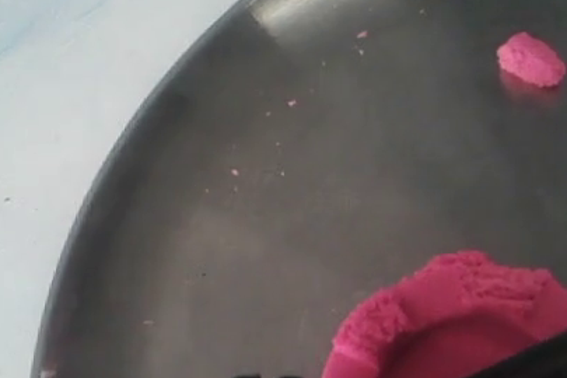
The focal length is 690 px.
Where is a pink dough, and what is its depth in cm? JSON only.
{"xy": [528, 58], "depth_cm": 17.2}
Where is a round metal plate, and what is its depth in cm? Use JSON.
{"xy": [338, 139], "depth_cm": 18.8}
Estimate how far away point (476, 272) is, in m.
0.139
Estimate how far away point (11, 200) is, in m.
0.232
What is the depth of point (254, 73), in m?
0.199
